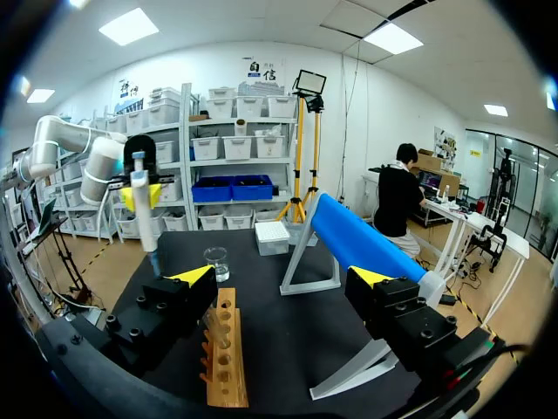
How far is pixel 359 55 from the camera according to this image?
6.356 feet

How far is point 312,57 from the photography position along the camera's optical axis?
1.969m

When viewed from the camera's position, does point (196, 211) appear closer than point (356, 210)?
Yes

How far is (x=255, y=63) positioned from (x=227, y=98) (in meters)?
0.838

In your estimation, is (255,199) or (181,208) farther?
(181,208)

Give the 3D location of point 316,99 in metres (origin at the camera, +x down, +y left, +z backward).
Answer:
(-1.112, -0.365, -1.710)

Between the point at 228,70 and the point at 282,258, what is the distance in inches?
94.41

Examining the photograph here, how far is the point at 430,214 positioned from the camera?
2.381 m

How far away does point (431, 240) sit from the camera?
200.5 centimetres

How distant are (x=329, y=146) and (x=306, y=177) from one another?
0.558 metres

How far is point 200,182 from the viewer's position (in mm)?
2011

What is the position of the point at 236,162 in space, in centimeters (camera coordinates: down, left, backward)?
(-40.6, 45.6, -176.0)

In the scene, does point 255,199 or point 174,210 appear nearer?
point 255,199

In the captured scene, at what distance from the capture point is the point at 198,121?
155.3 centimetres

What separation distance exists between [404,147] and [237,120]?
151.9 centimetres

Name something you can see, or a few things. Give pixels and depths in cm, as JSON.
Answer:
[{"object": "white tip box", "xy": [272, 236], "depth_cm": 60.5}, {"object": "rack", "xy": [225, 354], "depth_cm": 19.6}]

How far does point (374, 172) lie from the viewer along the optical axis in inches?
83.53

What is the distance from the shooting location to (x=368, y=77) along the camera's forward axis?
218.7 cm
